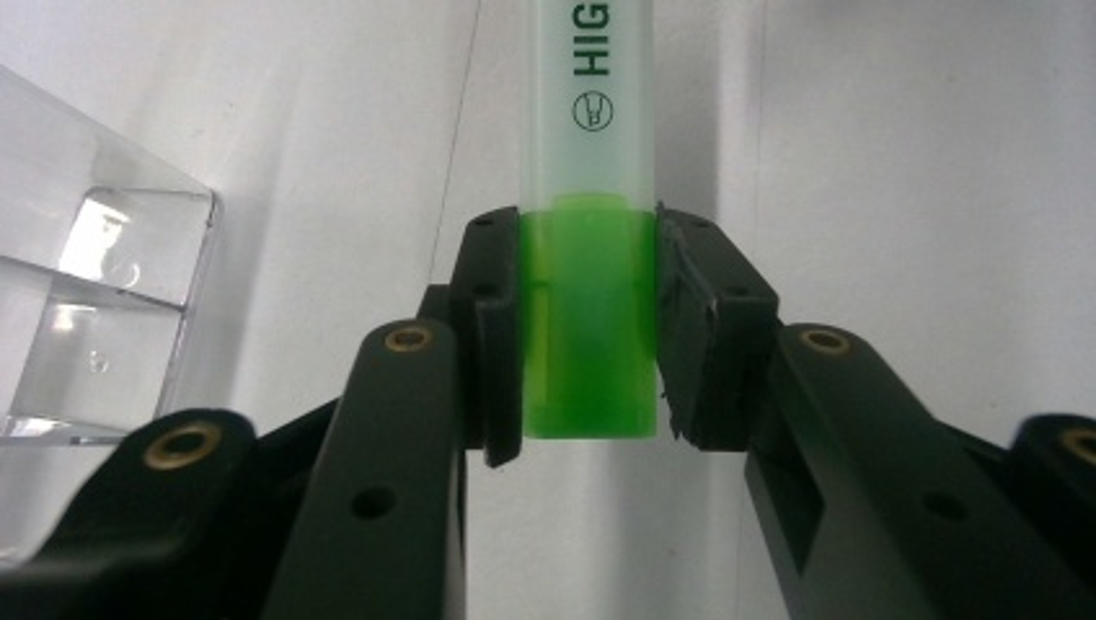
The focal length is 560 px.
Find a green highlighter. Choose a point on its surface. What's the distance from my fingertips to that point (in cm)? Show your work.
Where the fingertips would meet: pixel (573, 285), depth: about 10.8 cm
Green highlighter: pixel (588, 171), depth: about 8.9 cm
Ahead = object depth - fingertip depth = 8.9 - 10.8 = -1.9 cm
Right of the fingertips: about 0.2 cm
Down from the fingertips: about -1.7 cm
Total distance = sqrt(ahead^2 + right^2 + down^2) = sqrt((-1.9)^2 + 0.2^2 + (-1.7)^2) = 2.6 cm
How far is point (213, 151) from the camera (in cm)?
19.5
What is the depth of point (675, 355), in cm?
9.1
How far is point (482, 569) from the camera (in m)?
0.147
